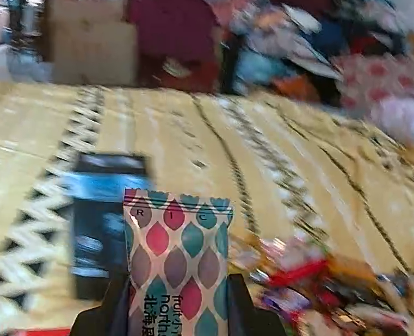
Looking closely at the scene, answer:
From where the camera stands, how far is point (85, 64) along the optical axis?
5.071ft

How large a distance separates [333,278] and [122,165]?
14.12 inches

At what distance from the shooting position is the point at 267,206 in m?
0.690

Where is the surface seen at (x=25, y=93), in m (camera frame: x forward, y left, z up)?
(1.056, 0.640, 0.280)

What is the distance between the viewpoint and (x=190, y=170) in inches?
29.90

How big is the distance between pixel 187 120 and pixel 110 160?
677 millimetres

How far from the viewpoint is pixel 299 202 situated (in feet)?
2.390

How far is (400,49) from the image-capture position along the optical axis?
137.2cm

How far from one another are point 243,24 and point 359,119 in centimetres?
84.0

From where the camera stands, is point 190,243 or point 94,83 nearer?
point 190,243

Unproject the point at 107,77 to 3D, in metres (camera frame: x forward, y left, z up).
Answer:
(1.589, 0.488, 0.462)

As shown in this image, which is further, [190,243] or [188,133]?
[188,133]

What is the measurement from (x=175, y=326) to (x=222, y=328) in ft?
0.051

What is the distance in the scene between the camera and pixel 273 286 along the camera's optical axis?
1.587ft

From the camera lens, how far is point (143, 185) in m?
0.363

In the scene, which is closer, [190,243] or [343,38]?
[190,243]

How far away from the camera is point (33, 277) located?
1.325ft
